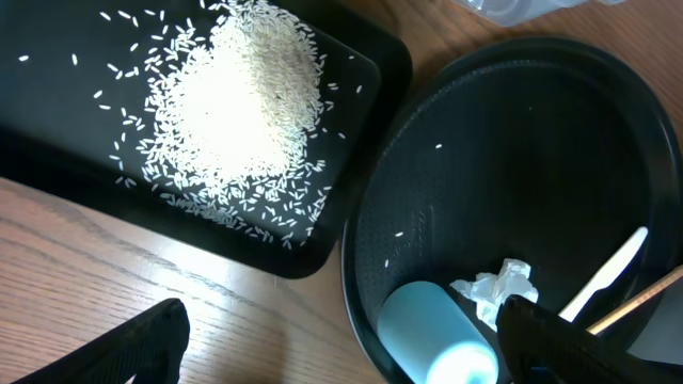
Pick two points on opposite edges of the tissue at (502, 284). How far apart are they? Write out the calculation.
Real size ≈ 6.4 cm
Edge pixels: (476, 305), (529, 265)
Size in the image = √((529 - 476)² + (305 - 265)²) = 66 px
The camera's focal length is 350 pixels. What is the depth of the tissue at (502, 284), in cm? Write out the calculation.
Depth = focal length × real size / size in the image = 350 × 6.4 / 66 = 33.9 cm
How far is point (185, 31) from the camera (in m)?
0.240
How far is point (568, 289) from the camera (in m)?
0.356
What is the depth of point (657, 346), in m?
0.379
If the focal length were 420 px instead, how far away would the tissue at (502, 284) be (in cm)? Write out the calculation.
Depth = focal length × real size / size in the image = 420 × 6.4 / 66 = 40.7 cm
